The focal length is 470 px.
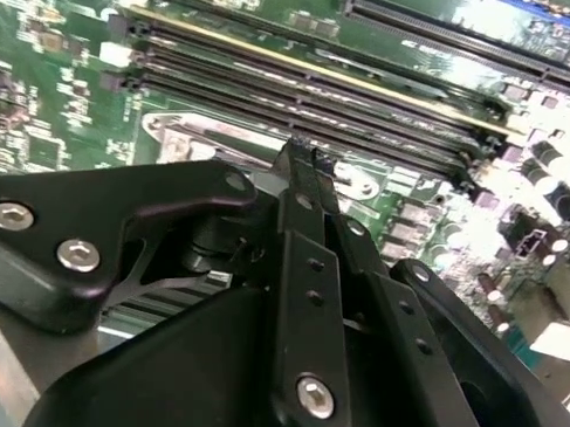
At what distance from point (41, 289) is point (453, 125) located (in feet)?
0.524

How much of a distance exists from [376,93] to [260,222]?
0.088 meters

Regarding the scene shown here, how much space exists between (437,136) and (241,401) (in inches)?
5.80

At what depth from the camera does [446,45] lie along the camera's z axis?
0.161m

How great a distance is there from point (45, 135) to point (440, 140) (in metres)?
0.165

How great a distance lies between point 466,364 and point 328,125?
4.35 inches

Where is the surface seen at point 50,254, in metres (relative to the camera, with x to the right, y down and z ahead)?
(-0.035, 0.006, 0.068)

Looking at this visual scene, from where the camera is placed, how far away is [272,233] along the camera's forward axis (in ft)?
0.346

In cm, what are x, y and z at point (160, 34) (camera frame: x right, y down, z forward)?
(-4.5, -6.5, 16.5)

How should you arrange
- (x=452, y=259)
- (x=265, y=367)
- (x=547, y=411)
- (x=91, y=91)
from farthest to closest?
(x=452, y=259), (x=91, y=91), (x=547, y=411), (x=265, y=367)

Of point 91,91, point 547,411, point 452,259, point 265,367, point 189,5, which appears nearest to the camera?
point 265,367

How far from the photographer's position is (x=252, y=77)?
0.175 m

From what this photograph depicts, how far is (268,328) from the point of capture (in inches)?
2.99

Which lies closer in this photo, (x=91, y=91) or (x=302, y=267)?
(x=302, y=267)

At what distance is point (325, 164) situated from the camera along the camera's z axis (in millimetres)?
153

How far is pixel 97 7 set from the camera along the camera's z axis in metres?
0.166

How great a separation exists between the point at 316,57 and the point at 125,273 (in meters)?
0.113

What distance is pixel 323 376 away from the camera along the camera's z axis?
2.63 inches

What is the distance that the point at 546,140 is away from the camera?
0.617ft

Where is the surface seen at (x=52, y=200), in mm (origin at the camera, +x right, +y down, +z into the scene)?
(-40, -2, 77)

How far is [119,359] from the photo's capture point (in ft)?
0.206

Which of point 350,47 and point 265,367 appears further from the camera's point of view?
point 350,47
